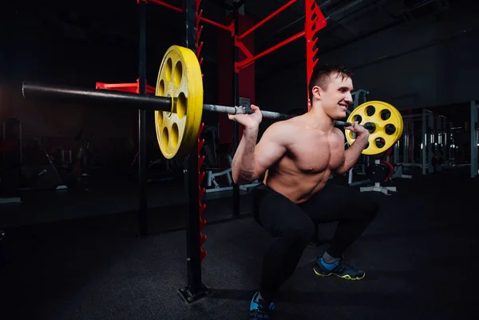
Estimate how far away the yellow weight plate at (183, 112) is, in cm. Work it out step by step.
Edges: (178, 45), (174, 157)
Actual size ≈ 35.4 cm
Apparent size = √((178 - 174)² + (157 - 45)²) = 112 px
Focal length ≈ 250 px
Distance = focal length · actual size / apparent size = 250 · 35.4 / 112 = 79.0 cm
